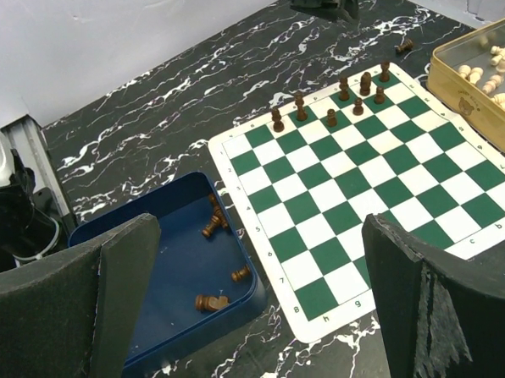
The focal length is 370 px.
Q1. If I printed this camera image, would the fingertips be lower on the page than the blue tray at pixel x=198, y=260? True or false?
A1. False.

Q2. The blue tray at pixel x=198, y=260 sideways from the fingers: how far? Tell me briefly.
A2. Roughly 0.088 m to the left.

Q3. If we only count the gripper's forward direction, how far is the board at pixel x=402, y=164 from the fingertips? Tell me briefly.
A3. 0.241 m or so.

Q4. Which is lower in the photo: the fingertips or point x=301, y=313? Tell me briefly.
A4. In the photo, point x=301, y=313 appears lower than the fingertips.

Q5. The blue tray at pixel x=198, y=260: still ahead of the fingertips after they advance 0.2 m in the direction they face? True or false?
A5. false

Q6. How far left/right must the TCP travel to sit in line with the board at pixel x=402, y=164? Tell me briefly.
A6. Looks like 0.176 m to the right.

